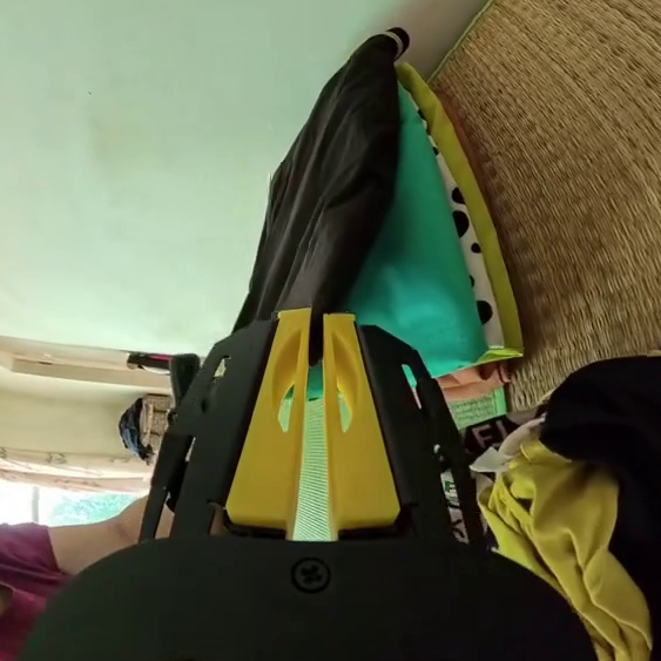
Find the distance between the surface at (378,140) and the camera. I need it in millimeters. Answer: 181 millimetres.
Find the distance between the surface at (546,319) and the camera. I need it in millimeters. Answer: 185 millimetres.
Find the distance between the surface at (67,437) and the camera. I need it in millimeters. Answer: 2434 millimetres.
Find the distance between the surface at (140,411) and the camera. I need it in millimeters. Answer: 2226 millimetres.
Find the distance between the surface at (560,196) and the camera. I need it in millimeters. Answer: 172 millimetres.
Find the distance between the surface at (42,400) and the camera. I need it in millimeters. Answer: 2418 millimetres.
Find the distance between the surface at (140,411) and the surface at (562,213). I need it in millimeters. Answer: 2706 millimetres.
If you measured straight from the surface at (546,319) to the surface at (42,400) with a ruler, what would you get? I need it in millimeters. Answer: 3788 millimetres.
